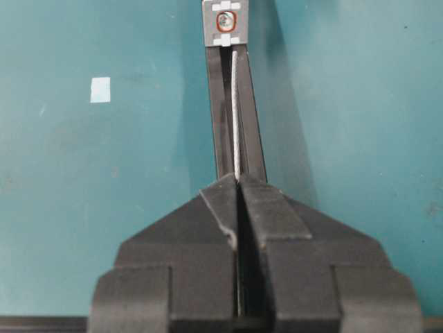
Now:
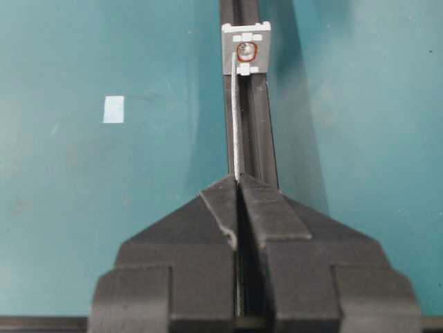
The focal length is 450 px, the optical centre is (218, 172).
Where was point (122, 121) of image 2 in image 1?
[108, 100]
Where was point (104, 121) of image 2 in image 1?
[91, 100]
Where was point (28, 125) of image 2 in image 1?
[16, 107]
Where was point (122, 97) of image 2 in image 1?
[108, 78]
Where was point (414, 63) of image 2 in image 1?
[392, 38]
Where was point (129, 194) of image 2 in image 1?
[116, 168]
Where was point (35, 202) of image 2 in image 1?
[24, 179]
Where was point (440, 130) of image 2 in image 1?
[419, 99]
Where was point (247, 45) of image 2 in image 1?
[226, 14]
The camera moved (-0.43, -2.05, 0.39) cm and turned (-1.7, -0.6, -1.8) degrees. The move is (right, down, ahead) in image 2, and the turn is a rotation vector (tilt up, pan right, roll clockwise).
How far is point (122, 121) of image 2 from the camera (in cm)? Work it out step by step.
Match in image 1: (108, 100)
Lens distortion: small
With the camera's turn undone = (108, 100) rotated by (1.7, 0.6, 1.8) degrees = (115, 83)
Parallax in y = 83 − 121 = -38 px
Pixels from centre = 83 − 172 = -89 px
Depth = (focal length × move down − pixels from centre × move ahead) ÷ parallax = (450 × (-2.05) − (-89) × 0.39) ÷ (-38) = (-922.5 − (-34.71)) ÷ (-38) = -887.79 ÷ (-38) = 23.4 cm
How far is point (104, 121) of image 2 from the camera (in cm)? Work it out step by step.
Match in image 1: (91, 100)
Lens distortion: small
With the camera's turn undone = (91, 100) rotated by (1.7, 0.6, 1.8) degrees = (98, 83)
Parallax in y = 83 − 121 = -38 px
Pixels from centre = 83 − 172 = -89 px
Depth = (focal length × move down − pixels from centre × move ahead) ÷ parallax = (450 × (-2.05) − (-89) × 0.39) ÷ (-38) = (-922.5 − (-34.71)) ÷ (-38) = -887.79 ÷ (-38) = 23.4 cm
